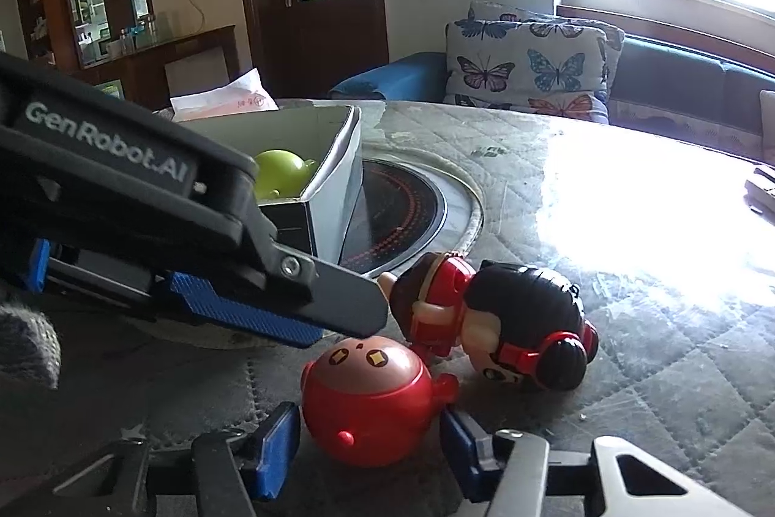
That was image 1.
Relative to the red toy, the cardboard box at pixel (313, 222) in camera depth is farther.
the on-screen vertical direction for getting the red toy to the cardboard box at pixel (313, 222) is up
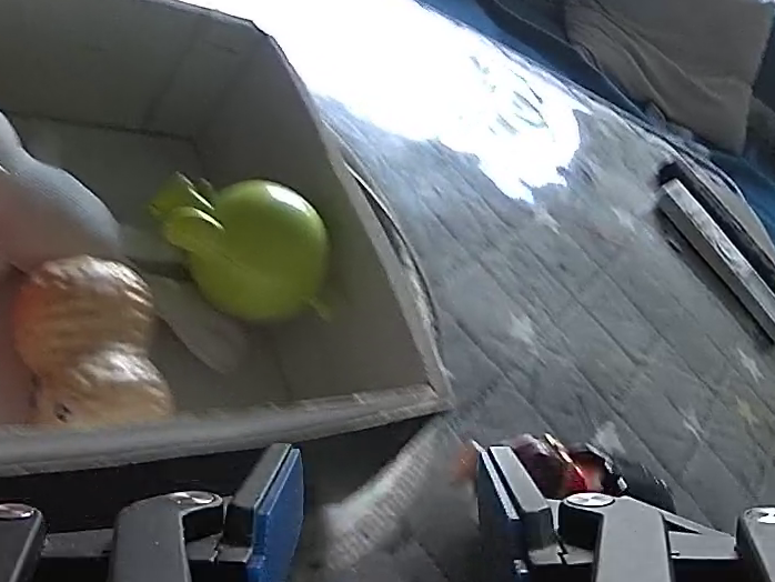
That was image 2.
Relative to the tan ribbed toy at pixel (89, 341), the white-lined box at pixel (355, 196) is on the right in the image.
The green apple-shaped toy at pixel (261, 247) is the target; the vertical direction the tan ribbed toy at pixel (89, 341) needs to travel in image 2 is up.
